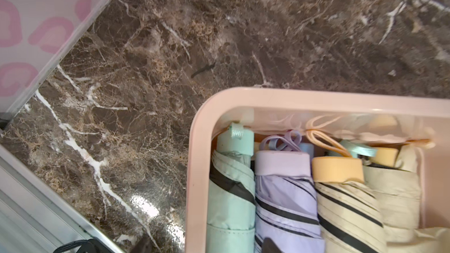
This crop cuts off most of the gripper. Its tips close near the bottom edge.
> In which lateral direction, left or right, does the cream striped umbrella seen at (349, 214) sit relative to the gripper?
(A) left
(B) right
B
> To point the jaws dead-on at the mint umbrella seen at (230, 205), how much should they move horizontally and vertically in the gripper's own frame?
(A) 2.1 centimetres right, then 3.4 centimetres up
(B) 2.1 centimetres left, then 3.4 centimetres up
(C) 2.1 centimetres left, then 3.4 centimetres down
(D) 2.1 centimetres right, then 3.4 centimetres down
D
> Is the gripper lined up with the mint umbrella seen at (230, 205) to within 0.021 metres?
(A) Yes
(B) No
B
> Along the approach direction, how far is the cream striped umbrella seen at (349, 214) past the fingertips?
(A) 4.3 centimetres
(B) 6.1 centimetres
B
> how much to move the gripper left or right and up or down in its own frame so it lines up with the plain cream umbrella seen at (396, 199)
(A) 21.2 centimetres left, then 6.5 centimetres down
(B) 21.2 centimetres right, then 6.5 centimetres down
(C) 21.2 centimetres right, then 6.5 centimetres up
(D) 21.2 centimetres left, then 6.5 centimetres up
B
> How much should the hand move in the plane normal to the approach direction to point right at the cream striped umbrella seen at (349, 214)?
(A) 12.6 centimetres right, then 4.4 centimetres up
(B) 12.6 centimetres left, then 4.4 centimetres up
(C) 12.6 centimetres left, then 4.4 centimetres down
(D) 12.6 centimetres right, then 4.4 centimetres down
D
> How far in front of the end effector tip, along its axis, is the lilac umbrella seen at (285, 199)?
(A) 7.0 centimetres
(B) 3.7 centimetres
A
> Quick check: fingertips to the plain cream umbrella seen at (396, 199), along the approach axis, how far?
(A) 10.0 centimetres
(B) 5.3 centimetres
A
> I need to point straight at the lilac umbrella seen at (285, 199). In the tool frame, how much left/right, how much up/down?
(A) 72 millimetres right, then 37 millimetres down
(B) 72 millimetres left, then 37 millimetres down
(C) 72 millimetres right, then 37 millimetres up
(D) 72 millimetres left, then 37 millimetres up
A
